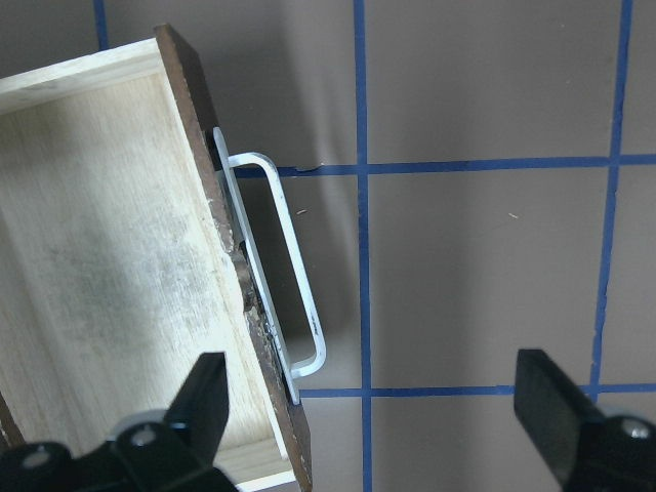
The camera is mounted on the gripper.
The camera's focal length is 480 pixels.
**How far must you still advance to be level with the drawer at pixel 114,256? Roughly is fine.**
The drawer at pixel 114,256: 20 cm.

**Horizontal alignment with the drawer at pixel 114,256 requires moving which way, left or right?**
Hmm, left.

